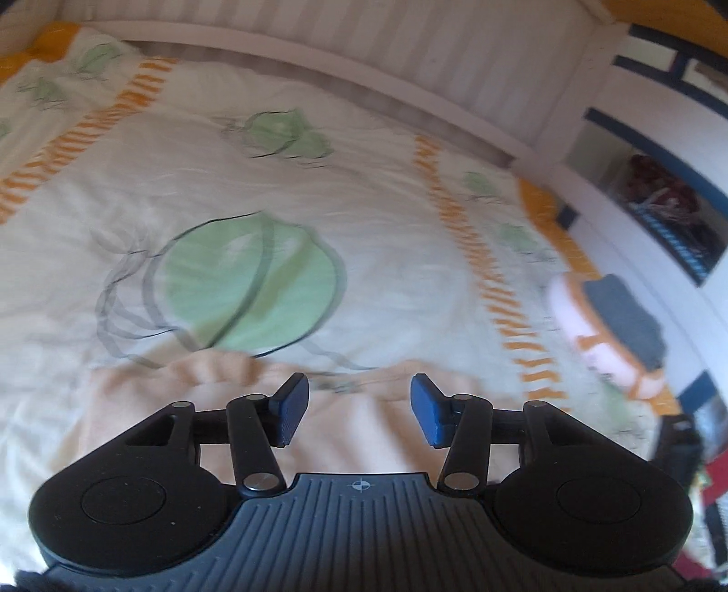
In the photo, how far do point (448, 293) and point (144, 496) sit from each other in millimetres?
499

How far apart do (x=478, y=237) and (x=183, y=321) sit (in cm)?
68.7

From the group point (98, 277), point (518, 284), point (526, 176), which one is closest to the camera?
point (98, 277)

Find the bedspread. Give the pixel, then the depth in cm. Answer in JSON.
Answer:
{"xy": [387, 218], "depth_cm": 62.4}

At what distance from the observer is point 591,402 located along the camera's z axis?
0.447 m

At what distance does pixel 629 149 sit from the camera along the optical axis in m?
1.201

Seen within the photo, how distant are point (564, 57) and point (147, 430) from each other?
62.61 inches

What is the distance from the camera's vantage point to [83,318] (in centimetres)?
24.9

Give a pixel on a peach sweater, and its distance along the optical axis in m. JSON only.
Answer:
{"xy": [209, 385], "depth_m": 0.256}

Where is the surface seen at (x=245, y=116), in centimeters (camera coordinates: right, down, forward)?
(-29.8, -48.5, 74.4)

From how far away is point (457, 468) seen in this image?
0.203ft

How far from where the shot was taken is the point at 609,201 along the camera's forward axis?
2.804ft

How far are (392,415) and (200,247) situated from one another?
307mm

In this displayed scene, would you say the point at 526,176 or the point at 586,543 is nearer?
the point at 586,543

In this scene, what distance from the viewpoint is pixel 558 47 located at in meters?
0.871

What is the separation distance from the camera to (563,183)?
3.433ft

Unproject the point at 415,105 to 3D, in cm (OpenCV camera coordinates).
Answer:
(18.3, -66.1, 98.3)

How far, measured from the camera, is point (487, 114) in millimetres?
1079

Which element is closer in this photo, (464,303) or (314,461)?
(314,461)
